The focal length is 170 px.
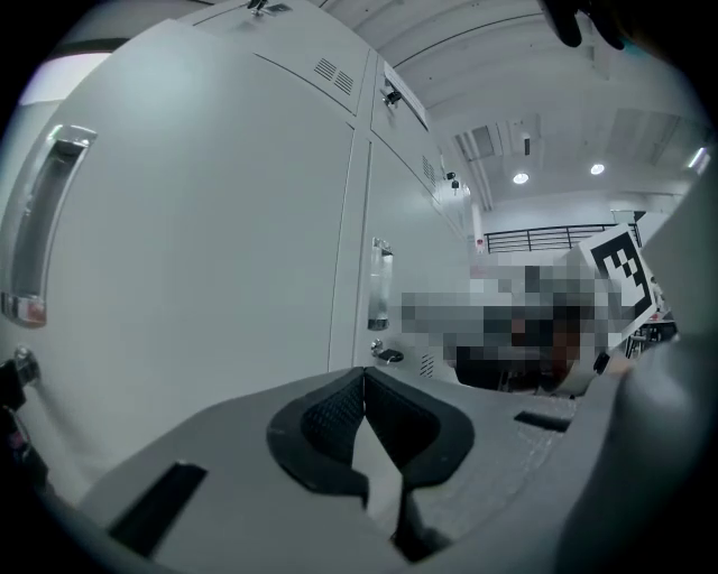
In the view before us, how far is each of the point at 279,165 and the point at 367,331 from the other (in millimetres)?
182

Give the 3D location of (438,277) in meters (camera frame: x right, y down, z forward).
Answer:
(0.167, -0.017, 0.346)

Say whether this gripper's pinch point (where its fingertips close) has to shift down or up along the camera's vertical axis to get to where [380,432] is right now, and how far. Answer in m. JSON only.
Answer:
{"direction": "down", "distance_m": 0.035}

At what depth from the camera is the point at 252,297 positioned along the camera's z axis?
0.103m

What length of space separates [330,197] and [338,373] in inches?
5.94

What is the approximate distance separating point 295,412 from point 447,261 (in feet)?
1.433

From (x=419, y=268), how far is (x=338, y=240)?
0.565ft

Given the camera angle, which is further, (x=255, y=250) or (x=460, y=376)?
(x=460, y=376)

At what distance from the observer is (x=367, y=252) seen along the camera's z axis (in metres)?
0.189

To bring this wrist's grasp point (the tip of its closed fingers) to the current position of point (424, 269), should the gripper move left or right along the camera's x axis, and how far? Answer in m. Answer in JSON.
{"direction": "right", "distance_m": 0.109}

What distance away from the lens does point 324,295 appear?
0.148 meters

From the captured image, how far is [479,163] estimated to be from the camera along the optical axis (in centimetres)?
345.1

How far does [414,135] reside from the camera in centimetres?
31.6

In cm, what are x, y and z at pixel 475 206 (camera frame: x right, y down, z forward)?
(404.3, -277.2, 499.2)

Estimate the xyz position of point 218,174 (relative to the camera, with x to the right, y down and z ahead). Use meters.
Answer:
(-0.095, -0.074, 0.081)

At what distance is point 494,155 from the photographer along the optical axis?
123.72 inches

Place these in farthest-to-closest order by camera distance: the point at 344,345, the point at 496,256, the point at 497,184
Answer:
the point at 496,256
the point at 497,184
the point at 344,345

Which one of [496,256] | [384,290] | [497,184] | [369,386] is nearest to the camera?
[369,386]

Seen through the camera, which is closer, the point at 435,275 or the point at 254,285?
the point at 254,285

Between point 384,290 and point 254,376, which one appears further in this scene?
point 384,290

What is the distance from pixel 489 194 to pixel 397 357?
6.936m

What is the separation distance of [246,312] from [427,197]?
38.1 cm

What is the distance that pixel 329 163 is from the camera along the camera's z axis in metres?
0.150

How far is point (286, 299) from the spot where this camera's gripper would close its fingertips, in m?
0.077

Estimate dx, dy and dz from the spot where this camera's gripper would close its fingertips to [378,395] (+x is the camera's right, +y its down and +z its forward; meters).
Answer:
(0.003, 0.010, -0.023)

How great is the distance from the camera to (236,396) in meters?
0.087

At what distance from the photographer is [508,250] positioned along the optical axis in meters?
4.700
